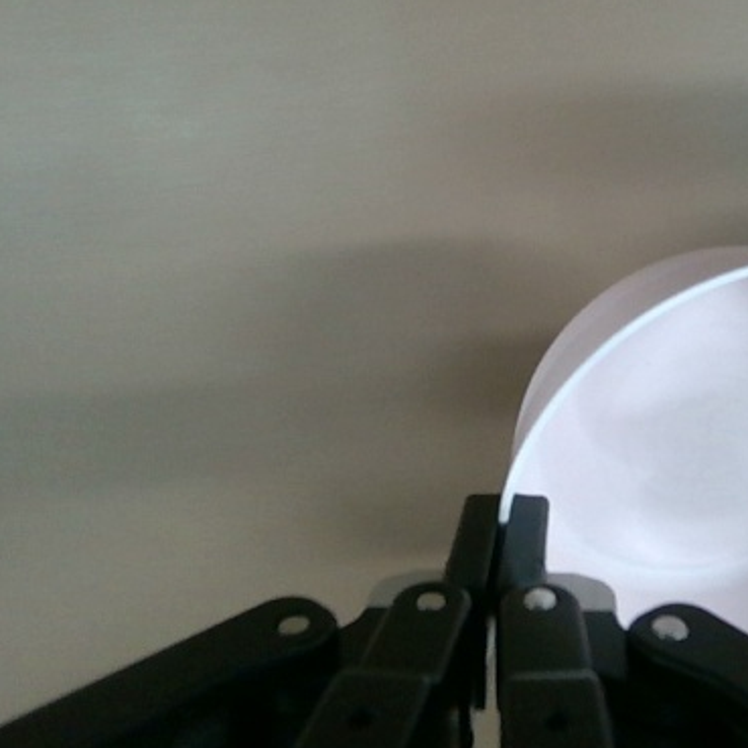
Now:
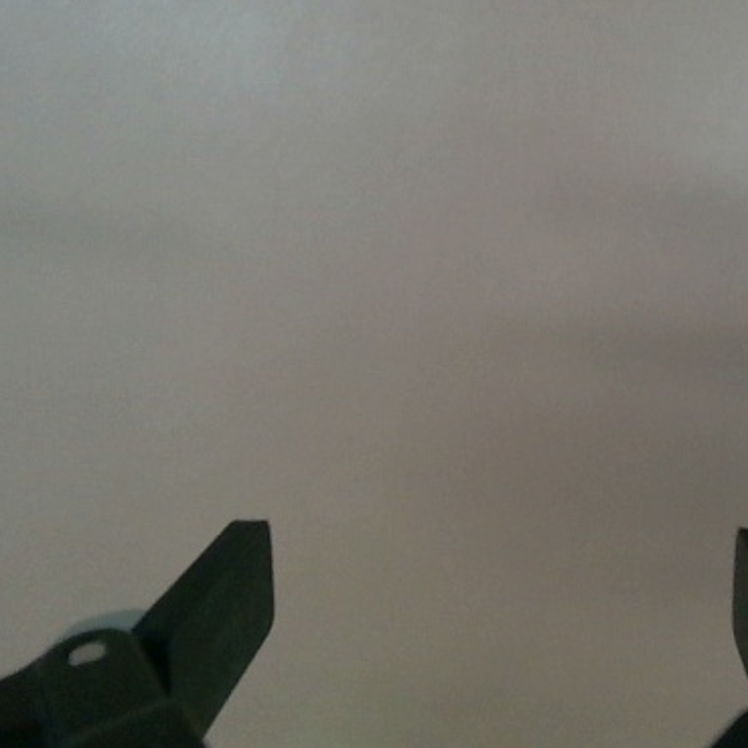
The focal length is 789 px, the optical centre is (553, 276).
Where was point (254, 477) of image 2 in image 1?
out of view
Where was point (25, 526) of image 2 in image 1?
out of view
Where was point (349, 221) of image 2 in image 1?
[259, 452]
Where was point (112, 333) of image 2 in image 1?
out of view
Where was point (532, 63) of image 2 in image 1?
[525, 70]
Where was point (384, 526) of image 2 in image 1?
out of view
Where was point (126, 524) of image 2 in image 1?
out of view
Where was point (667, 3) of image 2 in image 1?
out of view
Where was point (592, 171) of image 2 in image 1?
[686, 242]
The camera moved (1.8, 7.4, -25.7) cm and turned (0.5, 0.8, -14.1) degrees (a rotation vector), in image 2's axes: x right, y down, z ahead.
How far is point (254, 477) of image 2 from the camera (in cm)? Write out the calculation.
Same point in image 1: out of view, so can't triangulate
Estimated depth ≈ 55.9 cm
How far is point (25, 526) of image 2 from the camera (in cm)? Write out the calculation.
Same point in image 1: out of view, so can't triangulate
Estimated depth ≈ 55.2 cm
